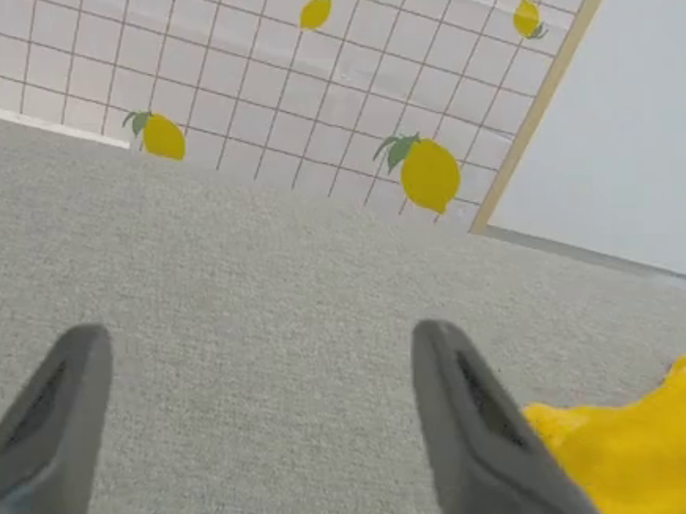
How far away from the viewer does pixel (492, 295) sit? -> 40 centimeters
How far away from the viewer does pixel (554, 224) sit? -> 127 centimeters
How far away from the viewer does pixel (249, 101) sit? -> 92 centimeters
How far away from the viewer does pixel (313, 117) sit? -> 94 centimeters
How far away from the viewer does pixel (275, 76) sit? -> 91 centimeters
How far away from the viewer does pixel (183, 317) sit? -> 29 centimeters
